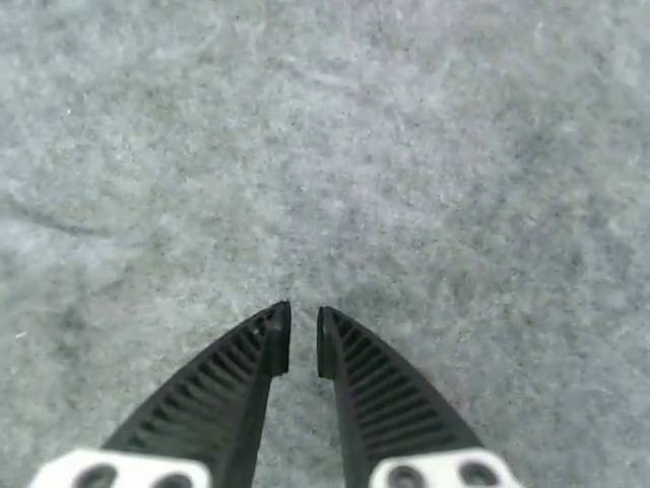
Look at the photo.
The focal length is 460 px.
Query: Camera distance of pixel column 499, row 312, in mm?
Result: 149 mm
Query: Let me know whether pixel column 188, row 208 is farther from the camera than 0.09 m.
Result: Yes
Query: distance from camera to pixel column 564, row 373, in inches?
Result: 5.8 in
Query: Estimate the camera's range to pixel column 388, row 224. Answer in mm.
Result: 151 mm
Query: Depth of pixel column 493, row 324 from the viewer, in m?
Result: 0.149 m
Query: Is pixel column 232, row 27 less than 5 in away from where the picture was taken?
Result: No
